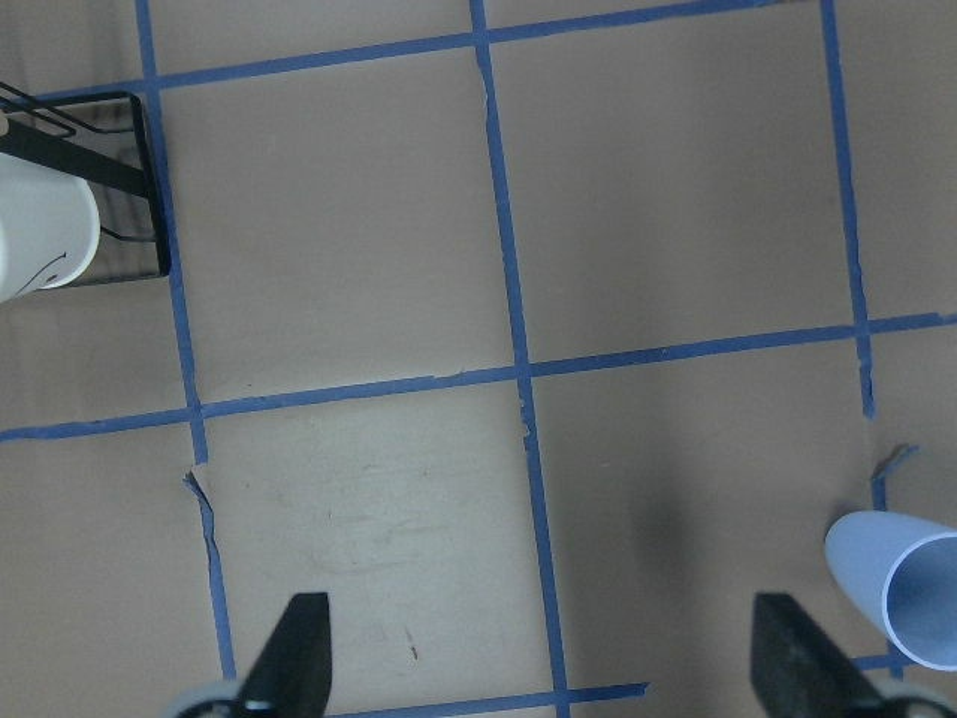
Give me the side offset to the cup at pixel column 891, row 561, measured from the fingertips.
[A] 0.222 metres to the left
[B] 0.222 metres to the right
B
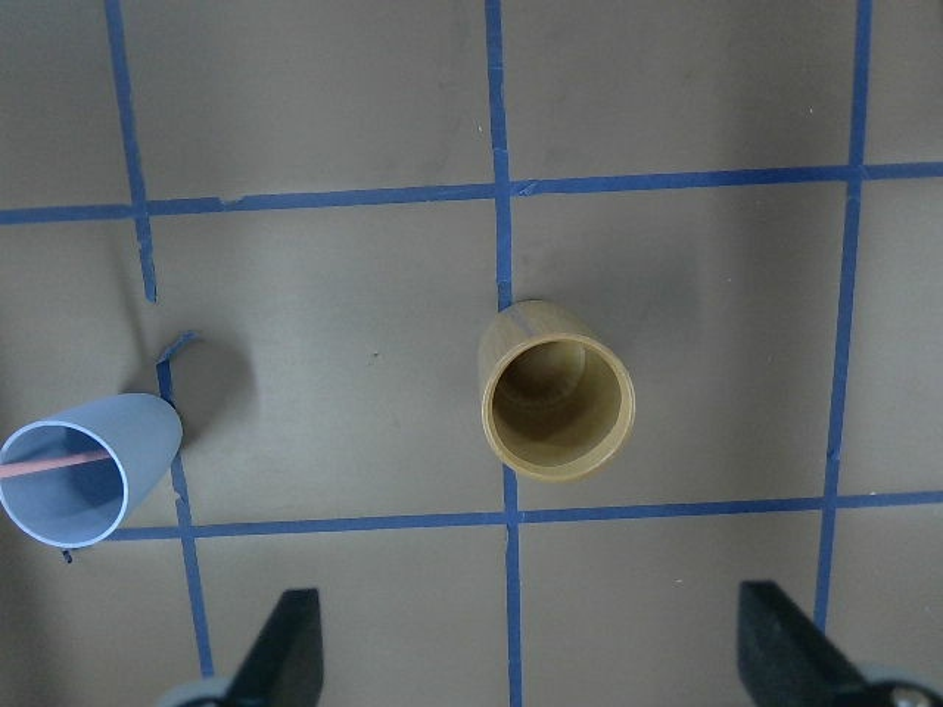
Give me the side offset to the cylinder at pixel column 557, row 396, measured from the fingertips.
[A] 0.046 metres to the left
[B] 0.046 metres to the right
B
